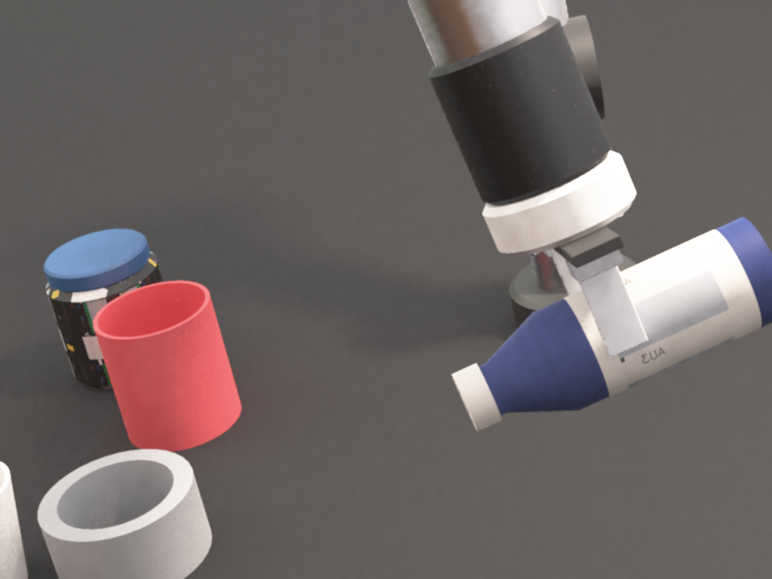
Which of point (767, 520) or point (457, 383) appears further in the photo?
point (767, 520)

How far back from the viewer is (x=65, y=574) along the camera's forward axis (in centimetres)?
103.8

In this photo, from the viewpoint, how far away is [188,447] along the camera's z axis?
3.884 feet

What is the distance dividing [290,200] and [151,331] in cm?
35.5

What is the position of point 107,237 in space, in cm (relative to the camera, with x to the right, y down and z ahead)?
(-21.7, -4.0, 129.8)

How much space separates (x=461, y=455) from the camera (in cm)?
110.2

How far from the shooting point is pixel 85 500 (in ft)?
3.568

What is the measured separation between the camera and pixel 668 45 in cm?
171.7

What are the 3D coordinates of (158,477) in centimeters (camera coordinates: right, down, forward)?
(-14.8, 12.3, 108.8)

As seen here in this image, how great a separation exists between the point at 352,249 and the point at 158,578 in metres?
0.466

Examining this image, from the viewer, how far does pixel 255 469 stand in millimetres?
1140

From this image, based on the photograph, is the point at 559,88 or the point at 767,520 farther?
the point at 767,520

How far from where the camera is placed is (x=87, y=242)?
1.298 metres

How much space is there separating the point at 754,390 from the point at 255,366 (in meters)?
0.385

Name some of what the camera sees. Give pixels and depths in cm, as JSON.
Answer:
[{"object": "bottle", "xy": [672, 314], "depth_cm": 77.8}]

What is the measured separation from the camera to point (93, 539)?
1013mm

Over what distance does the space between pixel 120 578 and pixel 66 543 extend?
0.039 m
